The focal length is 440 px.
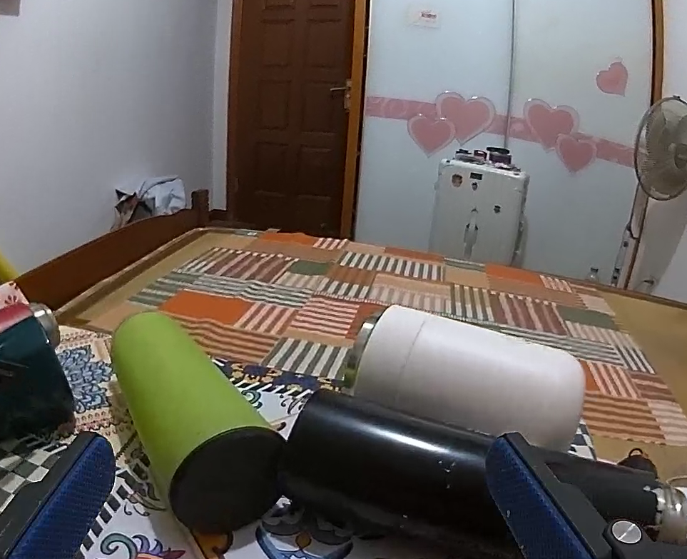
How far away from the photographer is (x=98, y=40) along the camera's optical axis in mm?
1467

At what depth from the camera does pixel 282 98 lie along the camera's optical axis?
2633mm

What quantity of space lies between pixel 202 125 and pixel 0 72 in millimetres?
1610

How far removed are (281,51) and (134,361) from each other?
8.997 feet

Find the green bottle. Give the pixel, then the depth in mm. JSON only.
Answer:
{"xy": [198, 414], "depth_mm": 188}

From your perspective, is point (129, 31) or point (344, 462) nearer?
point (344, 462)

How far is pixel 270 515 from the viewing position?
206 mm

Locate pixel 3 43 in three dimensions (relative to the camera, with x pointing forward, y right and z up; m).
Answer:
(0.977, -1.085, 0.823)

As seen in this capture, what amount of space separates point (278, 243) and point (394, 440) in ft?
3.814

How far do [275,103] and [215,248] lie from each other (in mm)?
1755

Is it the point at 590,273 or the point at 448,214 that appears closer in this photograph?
the point at 448,214

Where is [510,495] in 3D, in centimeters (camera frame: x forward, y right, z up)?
(9.4, 4.3, -5.2)

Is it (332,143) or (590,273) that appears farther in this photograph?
(332,143)

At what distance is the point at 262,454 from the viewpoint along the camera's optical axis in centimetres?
18.7

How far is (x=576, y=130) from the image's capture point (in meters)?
1.845

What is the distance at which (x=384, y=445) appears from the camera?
0.185 m

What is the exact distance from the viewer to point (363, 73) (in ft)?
6.421

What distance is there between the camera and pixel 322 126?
2.643 m
